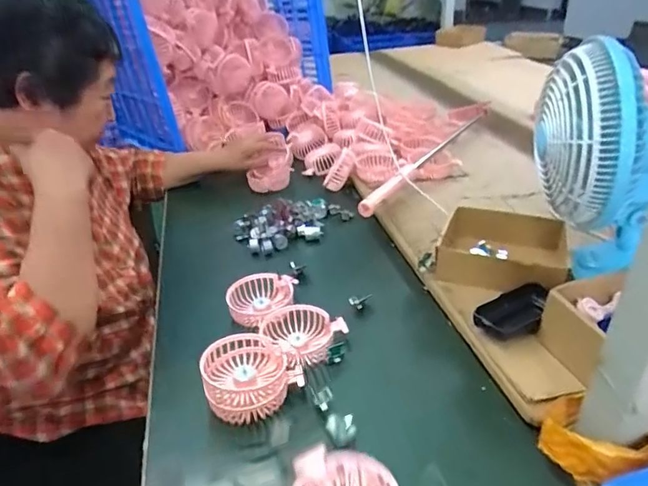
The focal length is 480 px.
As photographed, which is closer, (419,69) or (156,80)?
(156,80)

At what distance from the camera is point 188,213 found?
1006 millimetres

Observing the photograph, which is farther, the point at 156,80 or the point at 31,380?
the point at 156,80

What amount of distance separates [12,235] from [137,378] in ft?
0.992

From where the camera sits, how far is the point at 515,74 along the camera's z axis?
1492mm

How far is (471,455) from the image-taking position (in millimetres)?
451

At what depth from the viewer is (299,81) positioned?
4.055ft

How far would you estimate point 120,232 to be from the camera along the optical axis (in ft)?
2.934

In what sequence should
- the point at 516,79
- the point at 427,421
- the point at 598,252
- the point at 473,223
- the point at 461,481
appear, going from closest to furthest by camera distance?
1. the point at 461,481
2. the point at 427,421
3. the point at 598,252
4. the point at 473,223
5. the point at 516,79

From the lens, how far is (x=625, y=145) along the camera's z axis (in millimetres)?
470

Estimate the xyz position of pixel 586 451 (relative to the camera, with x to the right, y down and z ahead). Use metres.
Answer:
(0.215, 0.170, 0.395)

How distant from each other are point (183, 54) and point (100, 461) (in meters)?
0.853

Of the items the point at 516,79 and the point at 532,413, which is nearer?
the point at 532,413

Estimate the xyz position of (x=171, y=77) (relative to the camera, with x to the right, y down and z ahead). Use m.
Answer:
(-0.357, -0.389, 1.133)

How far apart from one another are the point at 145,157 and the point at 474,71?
3.426ft

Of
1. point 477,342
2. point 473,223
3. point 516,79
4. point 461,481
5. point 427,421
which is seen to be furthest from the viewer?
point 516,79

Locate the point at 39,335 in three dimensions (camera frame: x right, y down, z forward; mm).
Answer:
(-313, 102, 531)

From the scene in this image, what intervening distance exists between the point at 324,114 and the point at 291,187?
219 mm

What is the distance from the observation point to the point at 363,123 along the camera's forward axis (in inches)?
41.65

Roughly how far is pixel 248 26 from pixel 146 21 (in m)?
0.236

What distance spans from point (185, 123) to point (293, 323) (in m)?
0.728

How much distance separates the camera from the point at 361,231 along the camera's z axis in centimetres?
84.8

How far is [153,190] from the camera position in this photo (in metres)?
1.021
